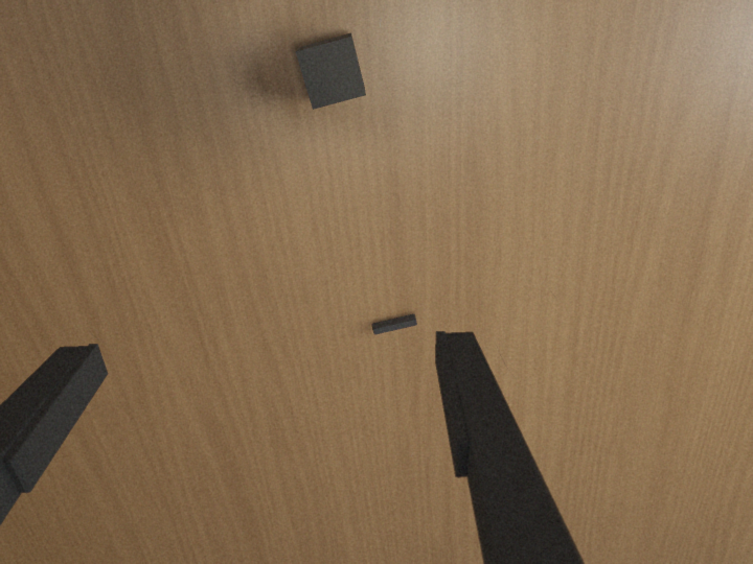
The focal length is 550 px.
1. Starting from the current fingertip position, how should the arm move in the gripper frame to reach the cube?
0.2 centimetres to the right, 2.7 centimetres up and 20.0 centimetres forward to get there.
2. sideways offset the driver bit vs gripper
Best guess: 3.8 centimetres to the right.
3. alignment move for the spot at pixel (693, 426)?
Approximately 28.0 centimetres to the right and 24.6 centimetres down.
